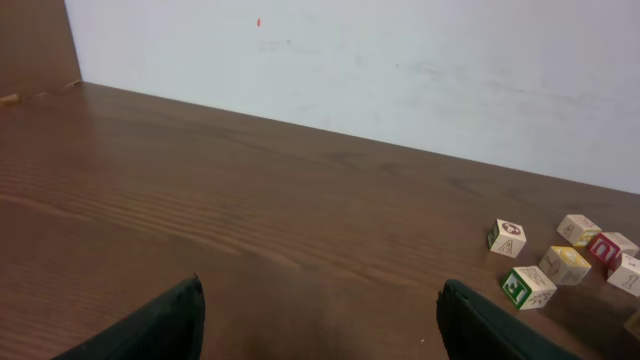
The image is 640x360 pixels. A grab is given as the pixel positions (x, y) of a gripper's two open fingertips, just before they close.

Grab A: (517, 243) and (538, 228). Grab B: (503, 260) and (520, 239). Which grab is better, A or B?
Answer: B

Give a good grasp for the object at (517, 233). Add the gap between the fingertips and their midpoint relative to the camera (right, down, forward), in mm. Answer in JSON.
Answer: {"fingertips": [[480, 238], [524, 250]], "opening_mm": 52, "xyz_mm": [217, 77, 388]}

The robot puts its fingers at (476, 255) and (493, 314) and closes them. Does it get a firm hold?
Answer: No

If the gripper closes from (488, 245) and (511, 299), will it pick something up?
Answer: No

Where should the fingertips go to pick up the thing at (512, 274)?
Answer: [[509, 265], [541, 328]]

